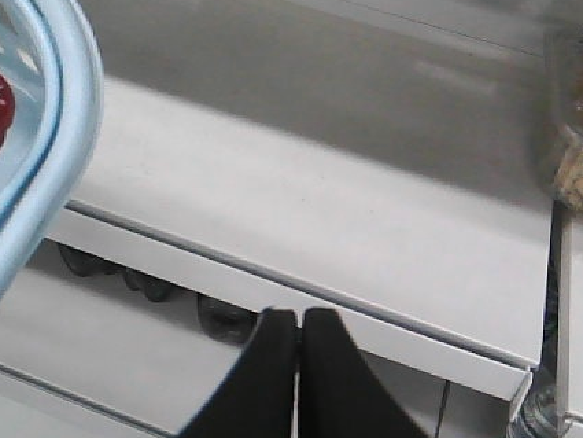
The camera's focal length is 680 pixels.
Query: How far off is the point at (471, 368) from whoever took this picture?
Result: Depth: 0.430 m.
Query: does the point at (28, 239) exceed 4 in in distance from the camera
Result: yes
